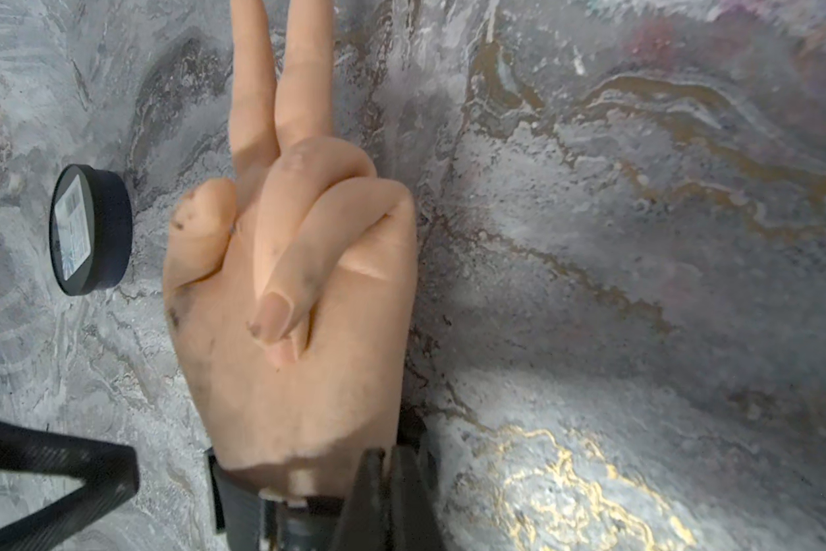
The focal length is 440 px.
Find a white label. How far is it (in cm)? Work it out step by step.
Location: (70, 207)
Edge pixels: (67, 188), (77, 268)
Span in pixels = √((77 - 67)² + (268 - 188)²) = 81 px
Physical span ≈ 5.3 cm
Distance = focal length · physical span / span in pixels = 440 · 5.3 / 81 = 28.8 cm
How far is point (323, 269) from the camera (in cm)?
11.6
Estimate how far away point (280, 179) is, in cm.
12.1
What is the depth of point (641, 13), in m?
0.119
